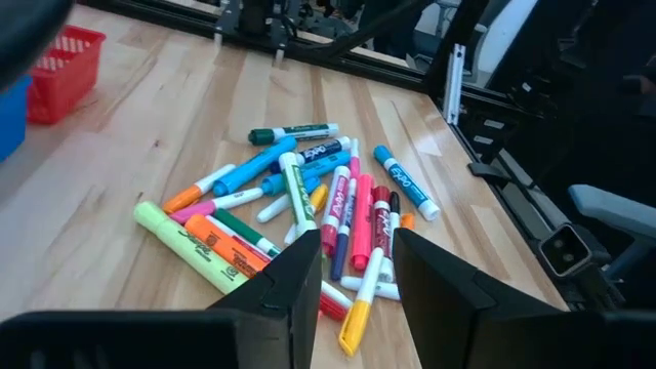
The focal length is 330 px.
Q: How far is the pink highlighter near (361, 250) in front of your fingers, counting only the direction they point? Report lengths in cm.
A: 15.1 cm
Q: How far is the pink marker near (338, 194) in front of your fingers, counting only the direction they point? Report lengths in cm.
A: 21.0 cm
Q: How far is the blue basket near (16, 107) in front of your fingers, counting only the direction they point? Report lengths in cm.
A: 16.4 cm
Q: Work out how much the end effector should move sideways and vertically to point at the pink highlighter near (361, 250). Report lengths in cm.
A: right: 1.6 cm, then down: 9.1 cm
Q: need to line up on the blue basket near (16, 107), how much each way
Report lengths in cm.
A: left: 25.4 cm, then up: 2.7 cm
